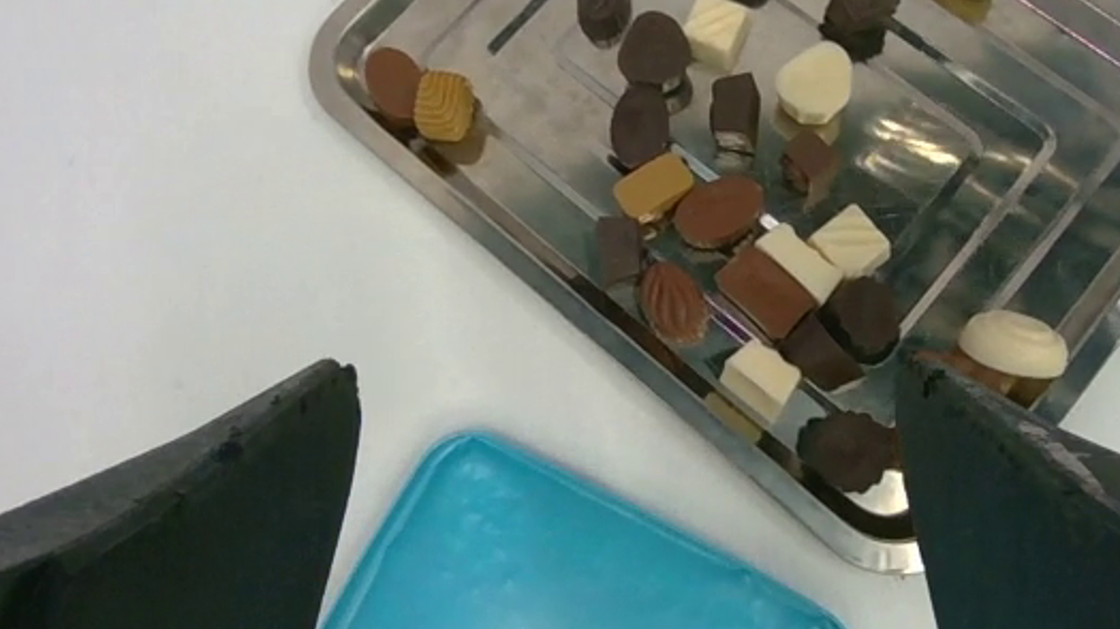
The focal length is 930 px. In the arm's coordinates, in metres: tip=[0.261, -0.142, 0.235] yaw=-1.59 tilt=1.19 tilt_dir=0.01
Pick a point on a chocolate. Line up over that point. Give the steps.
Chocolate: at (605, 5)
Where the gripper would land: (679, 479)
Gap right in the picture ≈ -0.027 m
Gap up in the picture ≈ 0.204 m
Picture right, in the arm's axes = (cos(yaw), sin(yaw)) = (cos(-1.59), sin(-1.59)) = (-0.019, -1.000)
Picture up, in the arm's axes = (-sin(yaw), cos(yaw)) = (1.000, -0.019)
Move = gap right × picture right + gap up × picture up = -0.027 × (-0.019, -1.000) + 0.204 × (1.000, -0.019) = (0.205, 0.023) m
Goal = tip + move = (0.261, -0.142) + (0.205, 0.023) = (0.466, -0.119) m
Length of the move = √(0.205² + 0.023²) = 0.206 m
Lined up before the move (within 0.02 m)? 0.206 ≥ 0.02, so no
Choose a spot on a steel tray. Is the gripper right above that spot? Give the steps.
Steel tray: at (1046, 144)
Where the gripper would land: (679, 479)
Gap right in the picture ≈ 0.158 m
Gap up in the picture ≈ 0.135 m
Picture right, in the arm's axes = (cos(yaw), sin(yaw)) = (cos(-1.59), sin(-1.59)) = (-0.019, -1.000)
Picture up, in the arm's axes = (-sin(yaw), cos(yaw)) = (1.000, -0.019)
Move = gap right × picture right + gap up × picture up = 0.158 × (-0.019, -1.000) + 0.135 × (1.000, -0.019) = (0.132, -0.161) m
Goal = tip + move = (0.261, -0.142) + (0.132, -0.161) = (0.393, -0.303) m
Length of the move = √(0.132² + (-0.161)²) = 0.208 m
Lined up (within 0.02 m)? 0.208 ≥ 0.02, so no
